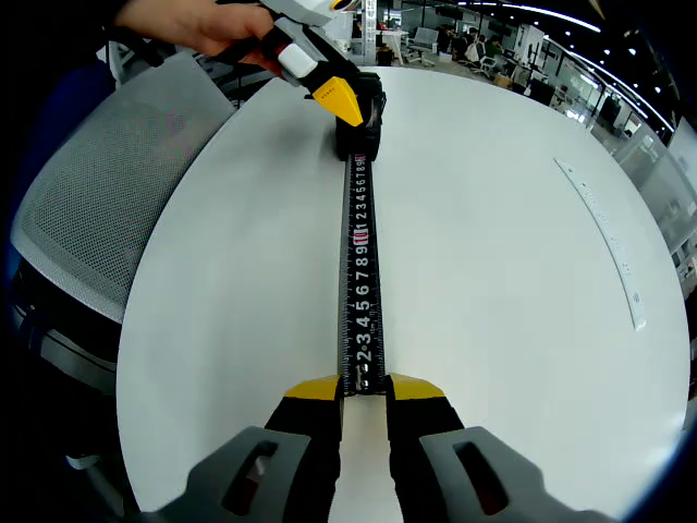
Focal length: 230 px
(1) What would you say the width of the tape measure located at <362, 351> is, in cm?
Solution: around 2.4 cm
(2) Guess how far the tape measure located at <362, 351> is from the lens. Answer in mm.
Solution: around 117 mm
